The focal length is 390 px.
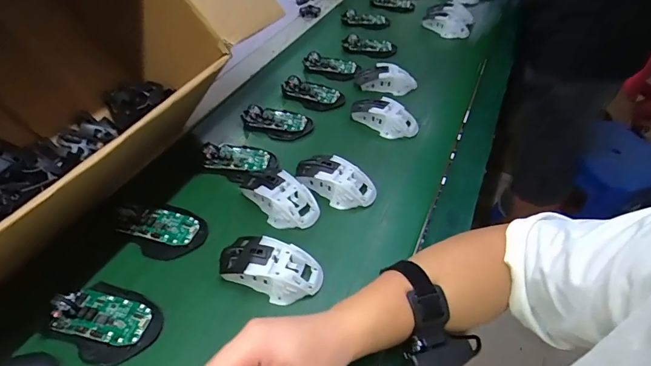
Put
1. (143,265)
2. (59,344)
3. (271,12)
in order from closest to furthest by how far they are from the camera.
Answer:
(59,344), (143,265), (271,12)

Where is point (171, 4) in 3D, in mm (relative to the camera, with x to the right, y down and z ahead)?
(-200, -231, 507)

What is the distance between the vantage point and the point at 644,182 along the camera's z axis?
3.389ft

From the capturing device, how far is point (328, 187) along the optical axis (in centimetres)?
52.5

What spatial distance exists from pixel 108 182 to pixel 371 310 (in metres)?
0.382

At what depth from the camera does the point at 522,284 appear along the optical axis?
369 millimetres

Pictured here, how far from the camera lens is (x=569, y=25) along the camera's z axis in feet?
2.993

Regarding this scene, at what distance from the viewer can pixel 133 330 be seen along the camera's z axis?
389 millimetres

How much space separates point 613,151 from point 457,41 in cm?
61.2

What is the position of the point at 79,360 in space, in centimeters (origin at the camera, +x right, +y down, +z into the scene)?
(-23.5, 16.9, 37.3)

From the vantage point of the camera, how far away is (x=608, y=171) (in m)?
1.062

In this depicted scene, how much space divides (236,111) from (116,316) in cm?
47.0

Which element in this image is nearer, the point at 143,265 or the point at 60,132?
the point at 143,265

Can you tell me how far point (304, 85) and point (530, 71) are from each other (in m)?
0.662

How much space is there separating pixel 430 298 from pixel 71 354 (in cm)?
34.6

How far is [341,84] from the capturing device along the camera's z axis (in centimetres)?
71.5

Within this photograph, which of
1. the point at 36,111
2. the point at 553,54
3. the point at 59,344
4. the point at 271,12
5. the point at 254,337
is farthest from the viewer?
the point at 553,54

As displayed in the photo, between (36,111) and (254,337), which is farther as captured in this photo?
(36,111)

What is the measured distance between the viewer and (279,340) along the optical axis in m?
0.303

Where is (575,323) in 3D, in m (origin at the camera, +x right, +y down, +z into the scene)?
(0.204, 0.114, 0.319)

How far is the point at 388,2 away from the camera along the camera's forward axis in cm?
100.6

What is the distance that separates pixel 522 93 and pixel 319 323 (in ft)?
3.359

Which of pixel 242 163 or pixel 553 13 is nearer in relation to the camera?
pixel 242 163
